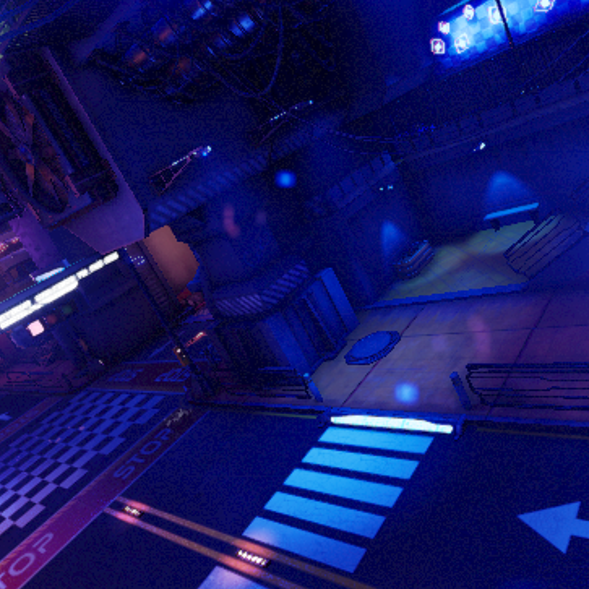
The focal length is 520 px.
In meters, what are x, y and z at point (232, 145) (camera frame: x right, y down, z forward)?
(-2.04, -5.14, 17.74)

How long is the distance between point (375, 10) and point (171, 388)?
68.0 ft

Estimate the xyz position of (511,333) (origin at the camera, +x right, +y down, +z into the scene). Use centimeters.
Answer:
(661, 115, 1524)

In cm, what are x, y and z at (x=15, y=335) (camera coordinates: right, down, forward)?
(-906, 126, 1798)

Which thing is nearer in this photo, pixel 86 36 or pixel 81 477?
pixel 86 36

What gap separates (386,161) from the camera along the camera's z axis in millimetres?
24236

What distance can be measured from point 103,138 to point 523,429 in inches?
524

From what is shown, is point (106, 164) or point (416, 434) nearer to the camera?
point (416, 434)

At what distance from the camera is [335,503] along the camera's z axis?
507 inches

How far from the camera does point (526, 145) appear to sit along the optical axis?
67.5ft

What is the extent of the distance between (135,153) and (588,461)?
45.7 feet

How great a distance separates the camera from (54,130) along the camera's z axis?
14.4m

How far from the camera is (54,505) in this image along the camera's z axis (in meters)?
20.5

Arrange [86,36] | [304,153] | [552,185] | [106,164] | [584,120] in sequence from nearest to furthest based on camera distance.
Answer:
[86,36] → [106,164] → [584,120] → [552,185] → [304,153]

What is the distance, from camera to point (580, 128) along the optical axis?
62.3 feet

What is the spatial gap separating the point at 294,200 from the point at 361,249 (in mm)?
3595

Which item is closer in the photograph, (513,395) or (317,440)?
(513,395)

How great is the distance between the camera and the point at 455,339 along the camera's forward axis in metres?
16.5

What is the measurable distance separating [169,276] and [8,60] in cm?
2555

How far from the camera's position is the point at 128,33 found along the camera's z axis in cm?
1287

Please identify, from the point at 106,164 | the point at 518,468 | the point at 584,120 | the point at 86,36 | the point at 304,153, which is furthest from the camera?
the point at 304,153

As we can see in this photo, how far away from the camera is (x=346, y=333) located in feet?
68.4

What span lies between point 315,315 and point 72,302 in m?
8.70
